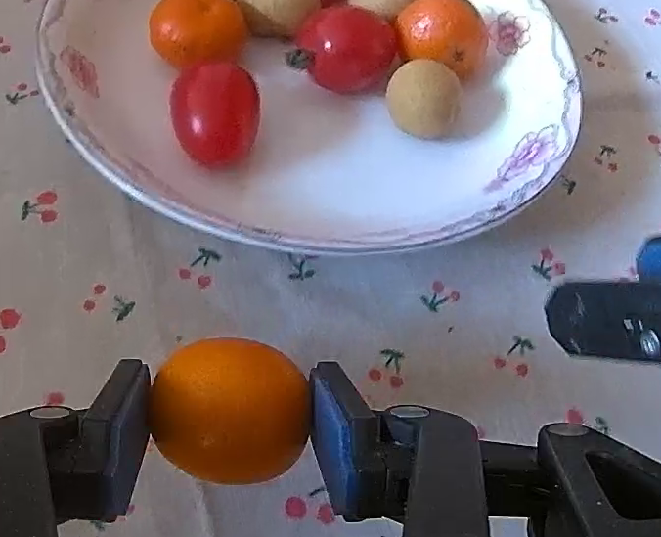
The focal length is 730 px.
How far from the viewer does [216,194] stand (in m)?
0.215

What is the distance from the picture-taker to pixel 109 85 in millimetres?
227

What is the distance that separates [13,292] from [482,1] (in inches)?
7.96

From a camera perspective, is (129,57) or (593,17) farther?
(593,17)

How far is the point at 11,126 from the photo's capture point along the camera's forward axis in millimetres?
229

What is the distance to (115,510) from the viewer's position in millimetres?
103

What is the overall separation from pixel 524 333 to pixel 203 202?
0.342ft

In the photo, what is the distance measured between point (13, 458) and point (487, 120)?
204 millimetres

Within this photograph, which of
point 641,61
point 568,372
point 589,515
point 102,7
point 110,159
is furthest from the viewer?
point 641,61

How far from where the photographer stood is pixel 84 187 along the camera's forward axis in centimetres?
22.0

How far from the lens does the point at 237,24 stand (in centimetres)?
23.8

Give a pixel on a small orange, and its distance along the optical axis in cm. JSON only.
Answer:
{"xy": [231, 412], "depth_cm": 13.6}

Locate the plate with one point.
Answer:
(432, 224)

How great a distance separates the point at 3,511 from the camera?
0.074m

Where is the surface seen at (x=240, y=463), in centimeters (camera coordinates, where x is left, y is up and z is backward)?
(1.7, -3.8, -13.8)

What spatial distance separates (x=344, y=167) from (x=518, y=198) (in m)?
0.060

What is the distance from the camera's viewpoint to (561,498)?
0.284ft

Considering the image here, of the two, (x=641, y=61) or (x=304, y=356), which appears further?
(x=641, y=61)

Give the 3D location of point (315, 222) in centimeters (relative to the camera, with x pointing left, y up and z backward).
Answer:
(0.4, 1.4, -21.8)
